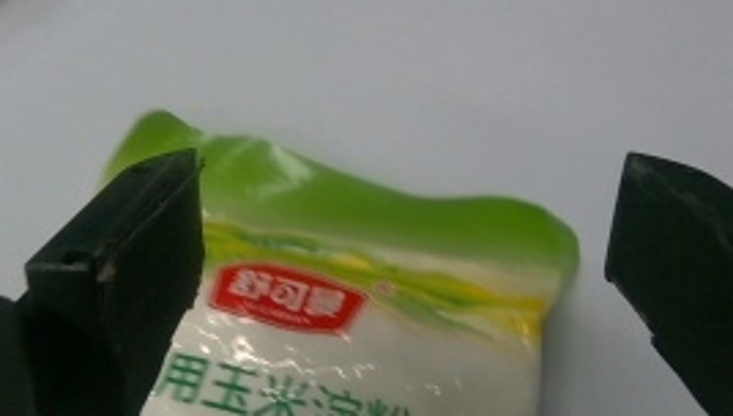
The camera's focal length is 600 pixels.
Work out how far point (124, 61) is from the camera's viewpoint. I need it in centimeters.

25.4cm.

Report the depth value at point (523, 411). I need it in centimeters.

14.8cm.

How far from point (129, 203) is point (124, 61), in centimeters?

20.2cm.

How far back from the lens is point (540, 294), in centimeters?

17.3cm.

If I'm looking through this camera, how far away is point (411, 310), in centimeters?

15.7cm.

